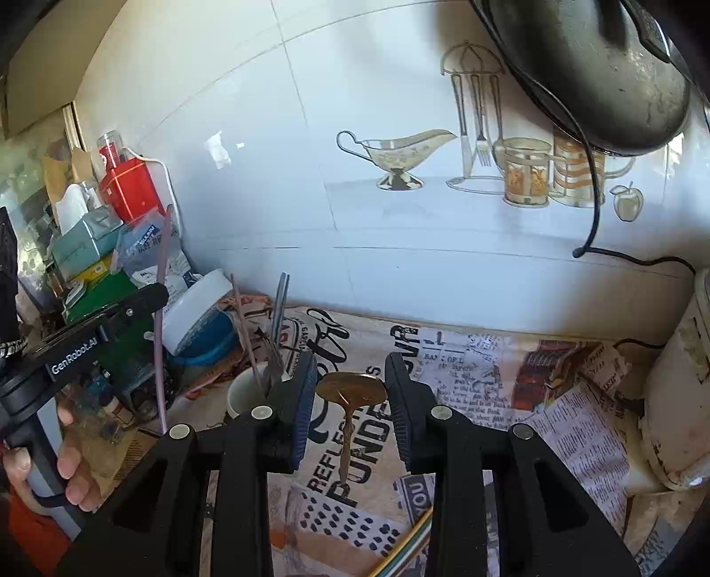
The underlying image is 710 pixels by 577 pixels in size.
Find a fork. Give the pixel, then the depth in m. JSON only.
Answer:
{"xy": [279, 306], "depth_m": 0.327}

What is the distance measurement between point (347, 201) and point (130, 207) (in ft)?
1.550

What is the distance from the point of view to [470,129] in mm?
219

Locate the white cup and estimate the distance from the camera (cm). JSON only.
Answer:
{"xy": [243, 391], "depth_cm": 33.9}

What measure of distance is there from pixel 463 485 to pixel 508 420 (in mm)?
328

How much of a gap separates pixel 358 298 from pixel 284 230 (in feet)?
0.522

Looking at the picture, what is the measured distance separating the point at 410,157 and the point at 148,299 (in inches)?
10.97

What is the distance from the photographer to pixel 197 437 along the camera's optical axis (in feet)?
0.221

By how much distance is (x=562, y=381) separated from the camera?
29.8 centimetres

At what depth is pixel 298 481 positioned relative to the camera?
29.2 cm

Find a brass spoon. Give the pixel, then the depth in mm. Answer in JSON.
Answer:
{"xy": [352, 391], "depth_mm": 118}

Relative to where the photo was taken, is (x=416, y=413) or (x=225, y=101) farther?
(x=225, y=101)

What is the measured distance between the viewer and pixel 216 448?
6.5cm

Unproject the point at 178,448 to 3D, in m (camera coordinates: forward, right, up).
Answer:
(0.057, -0.048, -0.044)

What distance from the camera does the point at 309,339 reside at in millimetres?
498

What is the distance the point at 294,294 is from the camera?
497 mm

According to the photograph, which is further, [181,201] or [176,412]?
[181,201]

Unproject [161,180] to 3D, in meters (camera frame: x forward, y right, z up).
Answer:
(0.444, -0.390, 0.236)

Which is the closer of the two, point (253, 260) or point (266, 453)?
point (266, 453)

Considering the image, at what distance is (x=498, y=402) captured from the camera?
0.313m
